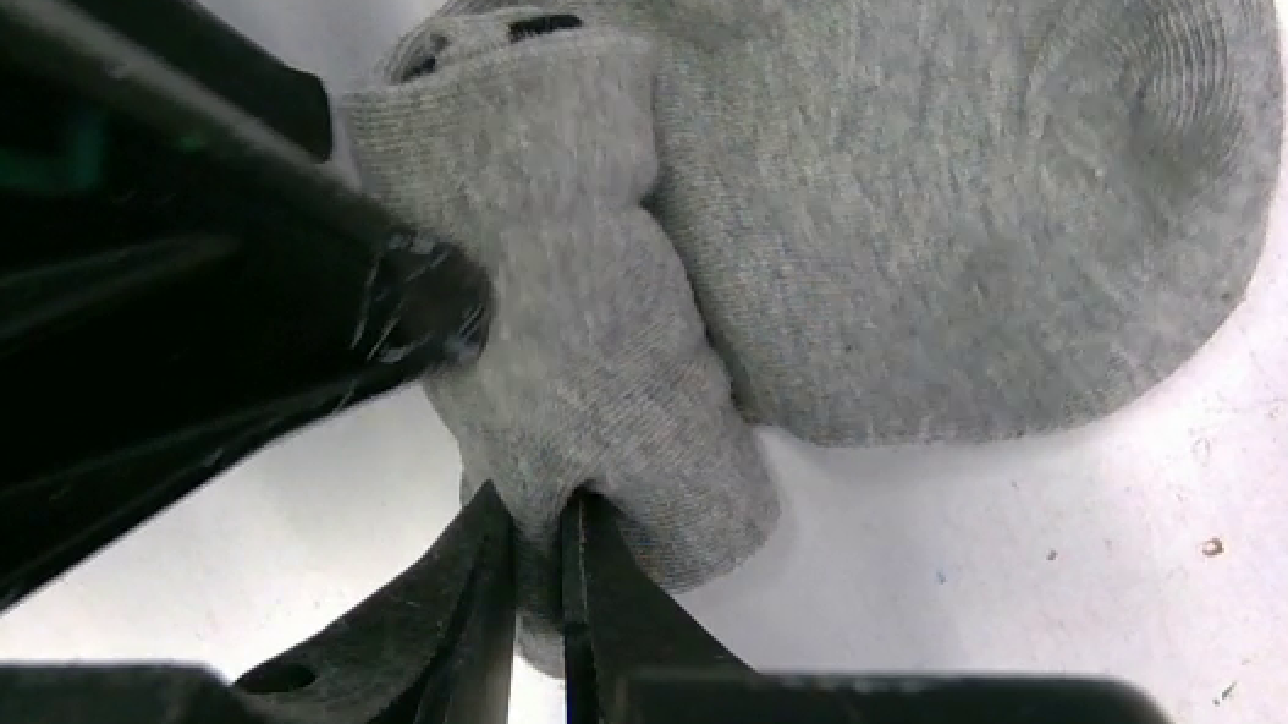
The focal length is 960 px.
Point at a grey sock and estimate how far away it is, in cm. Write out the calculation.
Position in the image: (949, 121)
Opposite edges: (494, 312), (1278, 61)
Apparent size = √((1278 - 494)² + (312 - 61)²) = 823 px
True size ≈ 9.4 cm
Depth = focal length · true size / apparent size = 960 · 9.4 / 823 = 11.0 cm
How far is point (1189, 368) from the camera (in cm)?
13.6
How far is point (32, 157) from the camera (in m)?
0.072
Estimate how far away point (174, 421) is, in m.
0.095
